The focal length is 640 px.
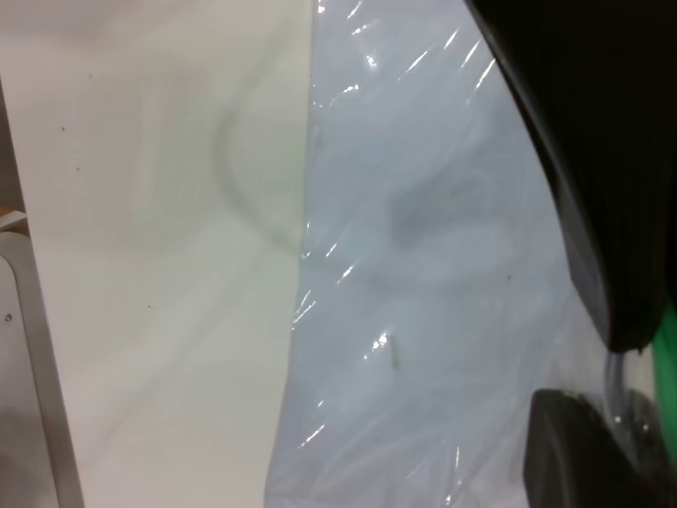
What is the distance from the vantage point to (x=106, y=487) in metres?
0.321

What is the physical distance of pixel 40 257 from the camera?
0.348 m

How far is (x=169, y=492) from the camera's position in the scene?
0.311 m

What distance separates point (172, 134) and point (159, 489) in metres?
0.178

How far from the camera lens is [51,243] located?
0.347m

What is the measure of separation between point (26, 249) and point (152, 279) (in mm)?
79

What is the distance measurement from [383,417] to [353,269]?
69 millimetres

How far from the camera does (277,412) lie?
30.2cm

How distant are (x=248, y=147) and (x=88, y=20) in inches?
4.95

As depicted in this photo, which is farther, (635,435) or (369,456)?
(369,456)

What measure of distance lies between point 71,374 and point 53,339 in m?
0.021

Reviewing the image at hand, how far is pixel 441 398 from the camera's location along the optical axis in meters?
0.283

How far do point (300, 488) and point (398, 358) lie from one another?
0.074 meters

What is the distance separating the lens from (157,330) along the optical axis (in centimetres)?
32.4

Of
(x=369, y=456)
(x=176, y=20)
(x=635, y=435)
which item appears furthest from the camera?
(x=176, y=20)

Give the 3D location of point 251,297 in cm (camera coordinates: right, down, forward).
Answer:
(-4.0, 1.9, 31.3)

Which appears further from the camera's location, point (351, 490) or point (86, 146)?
point (86, 146)

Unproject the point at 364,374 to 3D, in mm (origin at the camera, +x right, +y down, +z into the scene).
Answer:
(14, 52, 293)

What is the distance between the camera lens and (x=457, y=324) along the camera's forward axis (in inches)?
11.28

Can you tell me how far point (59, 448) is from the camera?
33.0 cm

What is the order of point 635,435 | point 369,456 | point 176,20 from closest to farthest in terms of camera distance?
1. point 635,435
2. point 369,456
3. point 176,20

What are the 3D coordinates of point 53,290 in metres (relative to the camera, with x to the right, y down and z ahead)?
(-0.148, 0.016, 0.343)

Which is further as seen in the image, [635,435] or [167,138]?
[167,138]
